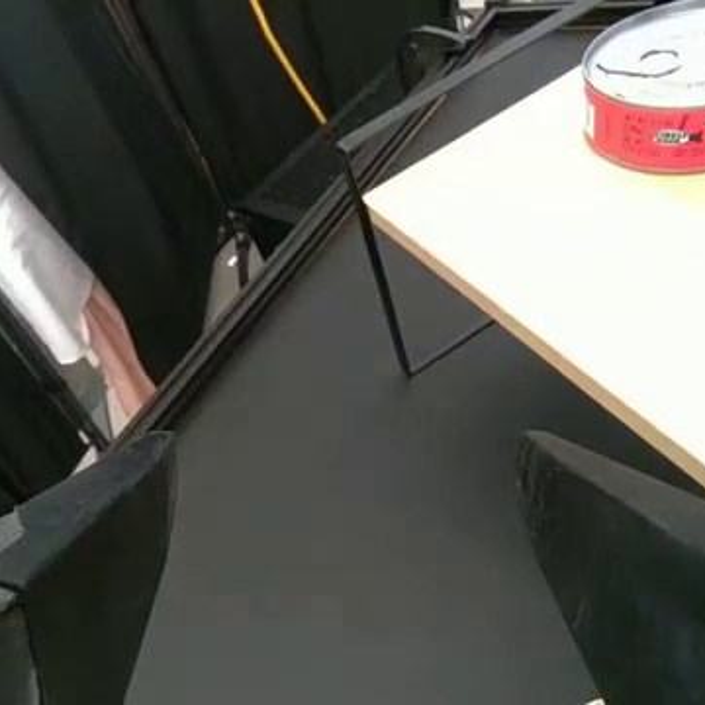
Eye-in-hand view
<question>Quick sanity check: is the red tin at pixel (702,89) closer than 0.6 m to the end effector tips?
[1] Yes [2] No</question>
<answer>1</answer>
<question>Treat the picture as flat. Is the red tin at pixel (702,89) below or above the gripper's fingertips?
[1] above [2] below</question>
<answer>1</answer>
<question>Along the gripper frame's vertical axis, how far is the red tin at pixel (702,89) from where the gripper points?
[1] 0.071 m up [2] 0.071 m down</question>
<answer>1</answer>
